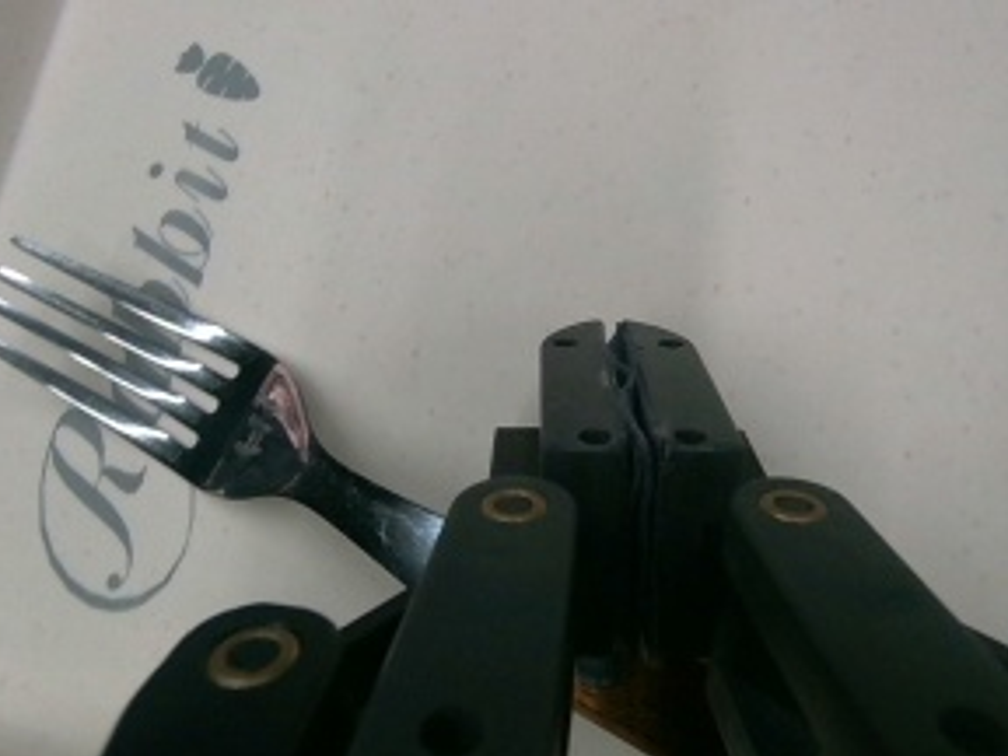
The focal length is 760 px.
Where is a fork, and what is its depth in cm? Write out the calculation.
Location: (246, 453)
Edge pixels: (174, 472), (254, 348)
Apparent span = √((254 − 174)² + (472 − 348)²) = 148 px
True span ≈ 2.4 cm
Distance from the camera = focal length × true span / apparent span = 760 × 2.4 / 148 = 12.3 cm
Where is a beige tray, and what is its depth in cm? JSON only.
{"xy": [950, 204], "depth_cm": 10.8}
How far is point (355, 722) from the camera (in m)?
0.064
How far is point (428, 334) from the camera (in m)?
0.120
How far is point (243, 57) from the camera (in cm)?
13.9
